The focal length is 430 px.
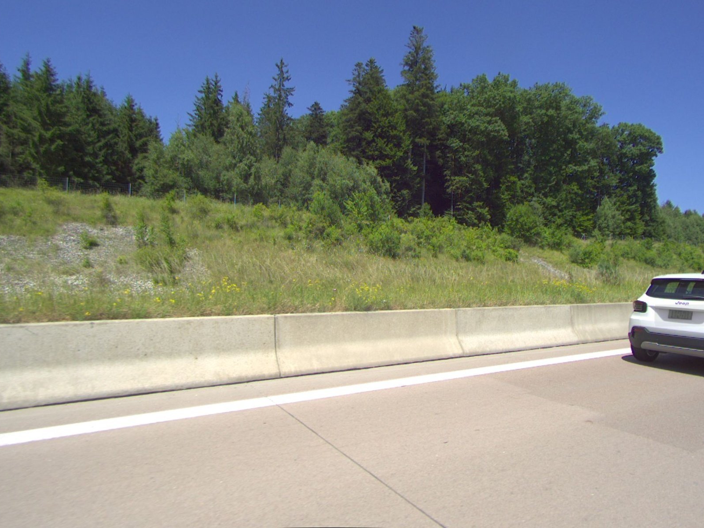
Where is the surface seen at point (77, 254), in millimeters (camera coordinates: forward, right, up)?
(27755, -18006, 557)

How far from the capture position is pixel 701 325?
5438 millimetres

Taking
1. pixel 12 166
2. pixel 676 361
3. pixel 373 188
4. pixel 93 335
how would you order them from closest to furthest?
pixel 93 335 → pixel 676 361 → pixel 12 166 → pixel 373 188

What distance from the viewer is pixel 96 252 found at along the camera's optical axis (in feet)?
93.9

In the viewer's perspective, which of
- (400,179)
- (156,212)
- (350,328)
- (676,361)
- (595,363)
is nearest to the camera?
(676,361)

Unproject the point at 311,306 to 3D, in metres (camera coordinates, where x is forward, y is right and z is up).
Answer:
(6.76, -0.64, -0.64)

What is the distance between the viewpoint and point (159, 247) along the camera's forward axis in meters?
29.4

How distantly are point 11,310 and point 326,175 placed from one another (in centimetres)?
5055

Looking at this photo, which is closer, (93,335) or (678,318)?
(93,335)

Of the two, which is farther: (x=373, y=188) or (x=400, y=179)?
(x=400, y=179)

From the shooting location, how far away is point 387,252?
4318 centimetres

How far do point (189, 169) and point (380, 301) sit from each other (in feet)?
150

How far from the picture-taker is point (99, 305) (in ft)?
17.0

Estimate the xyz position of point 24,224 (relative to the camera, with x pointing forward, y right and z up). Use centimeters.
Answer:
(2874, -2234, 257)

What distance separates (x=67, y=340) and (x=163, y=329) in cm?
101

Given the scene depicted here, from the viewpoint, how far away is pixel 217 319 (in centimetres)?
560

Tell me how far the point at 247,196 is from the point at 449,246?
23582 mm

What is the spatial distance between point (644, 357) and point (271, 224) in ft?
125

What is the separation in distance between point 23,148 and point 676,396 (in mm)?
46262

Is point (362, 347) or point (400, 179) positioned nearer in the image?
point (362, 347)

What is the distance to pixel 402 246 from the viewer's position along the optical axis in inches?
1785

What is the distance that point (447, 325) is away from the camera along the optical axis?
783 centimetres

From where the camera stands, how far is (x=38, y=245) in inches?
1083
